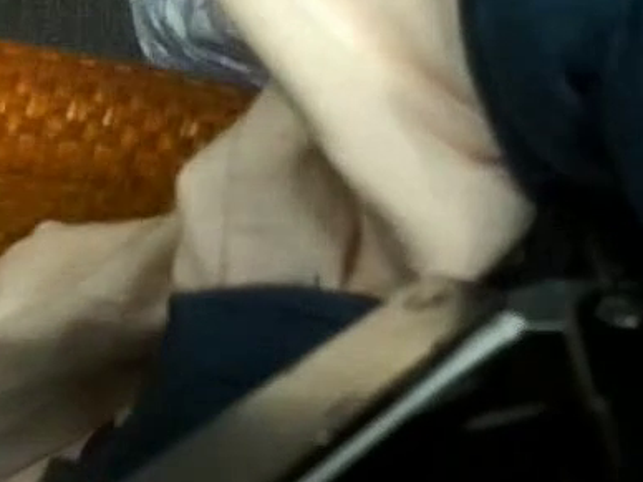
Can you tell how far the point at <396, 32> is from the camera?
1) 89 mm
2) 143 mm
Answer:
2) 143 mm
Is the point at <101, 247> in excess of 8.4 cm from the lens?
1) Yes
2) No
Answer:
1) Yes
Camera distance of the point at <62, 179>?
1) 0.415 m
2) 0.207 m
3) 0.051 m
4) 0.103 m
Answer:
2) 0.207 m
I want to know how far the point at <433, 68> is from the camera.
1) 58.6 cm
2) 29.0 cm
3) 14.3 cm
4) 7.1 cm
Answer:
3) 14.3 cm
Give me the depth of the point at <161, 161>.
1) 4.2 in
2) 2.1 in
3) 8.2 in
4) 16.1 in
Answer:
3) 8.2 in
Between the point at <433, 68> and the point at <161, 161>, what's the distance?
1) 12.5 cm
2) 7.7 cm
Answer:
2) 7.7 cm
